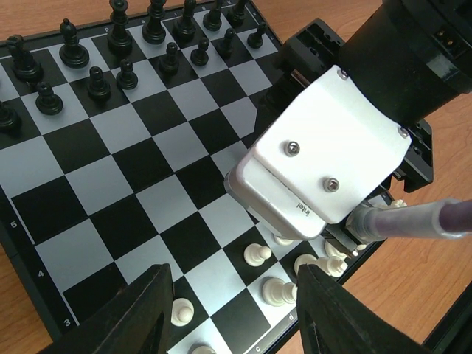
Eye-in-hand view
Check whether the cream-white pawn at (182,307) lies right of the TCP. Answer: No.
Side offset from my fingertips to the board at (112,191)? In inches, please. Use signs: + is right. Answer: -3
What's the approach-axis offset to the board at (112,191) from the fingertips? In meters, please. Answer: 0.10
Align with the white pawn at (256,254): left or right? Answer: right
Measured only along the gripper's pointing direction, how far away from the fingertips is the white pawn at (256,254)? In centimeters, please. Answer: 9
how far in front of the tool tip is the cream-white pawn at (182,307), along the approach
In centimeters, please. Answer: 5
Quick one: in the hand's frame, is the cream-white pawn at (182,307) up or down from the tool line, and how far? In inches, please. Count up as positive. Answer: -3
